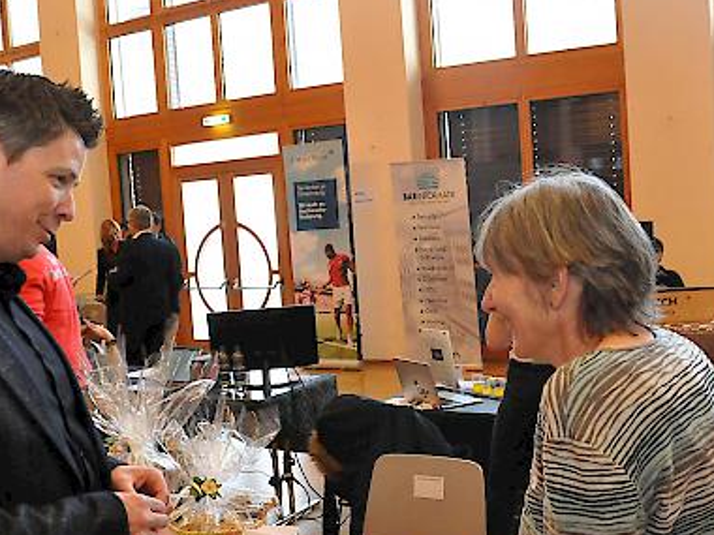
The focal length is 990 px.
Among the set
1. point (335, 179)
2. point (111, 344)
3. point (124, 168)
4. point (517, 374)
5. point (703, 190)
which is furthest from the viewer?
point (124, 168)

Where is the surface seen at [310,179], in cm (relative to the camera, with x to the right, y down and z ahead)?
(-45, -85, 962)

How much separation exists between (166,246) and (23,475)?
22.1 feet

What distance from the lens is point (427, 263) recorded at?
27.7 ft

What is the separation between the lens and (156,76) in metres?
10.7

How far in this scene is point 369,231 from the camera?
30.5 ft

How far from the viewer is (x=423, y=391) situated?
4214 millimetres

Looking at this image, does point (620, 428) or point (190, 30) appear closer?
point (620, 428)

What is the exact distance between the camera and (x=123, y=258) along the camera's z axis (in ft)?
25.6

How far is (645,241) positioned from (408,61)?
26.0 feet

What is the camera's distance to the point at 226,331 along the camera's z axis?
16.2 ft

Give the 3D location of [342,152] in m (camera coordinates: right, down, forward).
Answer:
(-0.14, -1.09, 9.46)

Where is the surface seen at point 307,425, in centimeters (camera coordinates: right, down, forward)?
(-25, 78, 485)

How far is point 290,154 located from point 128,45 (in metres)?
2.71

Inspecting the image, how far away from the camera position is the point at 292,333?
4.90 meters

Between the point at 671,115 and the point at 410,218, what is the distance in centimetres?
222

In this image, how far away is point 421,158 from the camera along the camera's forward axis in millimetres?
9143

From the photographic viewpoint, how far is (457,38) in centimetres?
912

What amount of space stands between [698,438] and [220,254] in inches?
375

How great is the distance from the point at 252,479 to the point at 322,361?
6.36 m

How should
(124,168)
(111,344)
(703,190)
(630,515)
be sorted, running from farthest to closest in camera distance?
(124,168) > (703,190) > (111,344) > (630,515)

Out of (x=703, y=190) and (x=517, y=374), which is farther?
(x=703, y=190)

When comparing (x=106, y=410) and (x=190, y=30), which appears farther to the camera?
(x=190, y=30)
